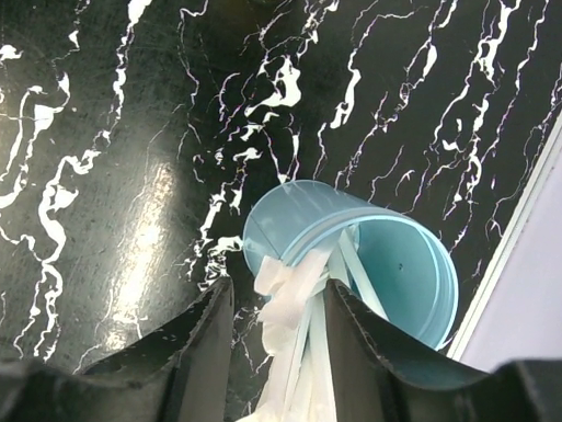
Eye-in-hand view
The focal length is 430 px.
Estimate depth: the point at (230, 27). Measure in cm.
34.2 cm
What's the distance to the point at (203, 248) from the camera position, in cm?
36.8 cm
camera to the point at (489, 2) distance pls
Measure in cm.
38.2 cm
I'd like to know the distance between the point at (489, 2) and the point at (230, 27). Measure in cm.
23.0 cm
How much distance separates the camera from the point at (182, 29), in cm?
33.5 cm
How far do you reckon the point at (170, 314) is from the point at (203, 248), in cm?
6.6 cm
